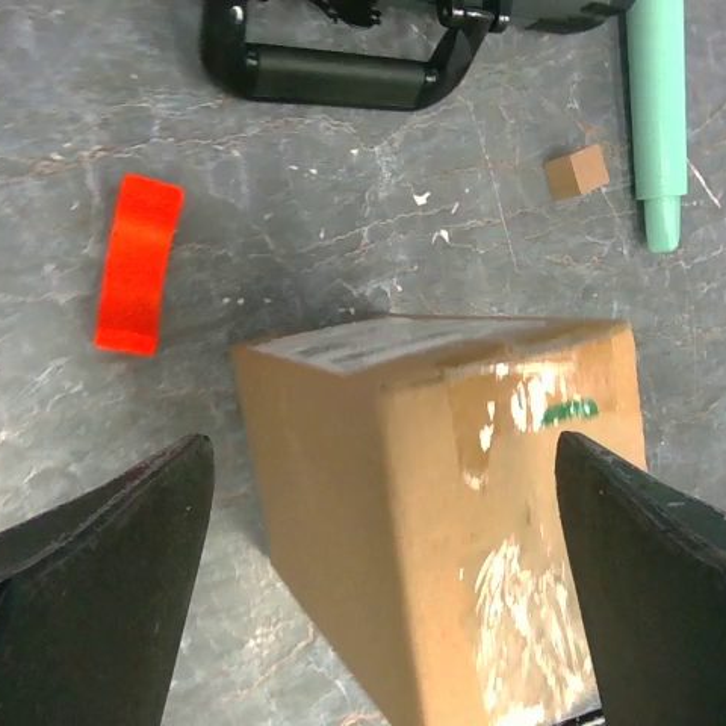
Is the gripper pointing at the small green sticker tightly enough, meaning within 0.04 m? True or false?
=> False.
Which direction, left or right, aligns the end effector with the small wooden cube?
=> Right.
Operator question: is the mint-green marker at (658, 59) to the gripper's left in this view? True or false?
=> False.
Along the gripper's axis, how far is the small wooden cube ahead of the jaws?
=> 0.252 m.
